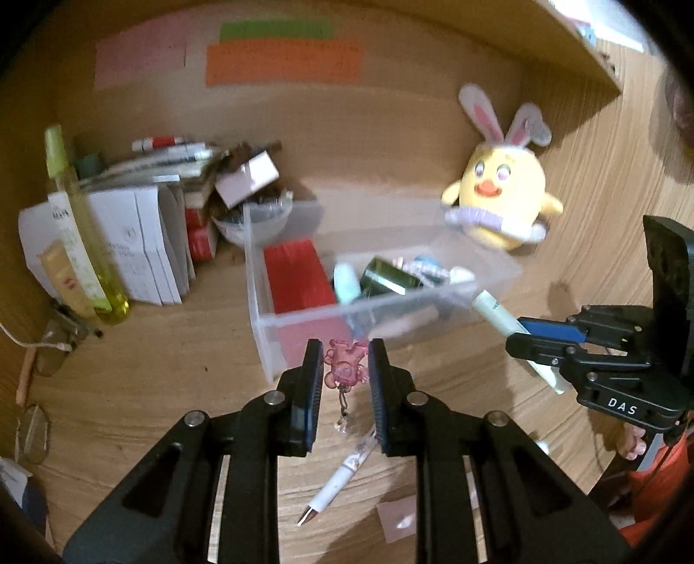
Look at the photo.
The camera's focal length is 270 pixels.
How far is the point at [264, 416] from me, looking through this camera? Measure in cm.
Somewhere near 6.8 cm.
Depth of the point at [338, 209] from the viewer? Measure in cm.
29.8 cm.
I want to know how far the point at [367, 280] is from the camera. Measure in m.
That's 0.254 m.
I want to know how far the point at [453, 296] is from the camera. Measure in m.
Approximately 0.211 m.
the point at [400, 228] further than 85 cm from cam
No
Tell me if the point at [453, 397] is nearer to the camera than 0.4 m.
Yes
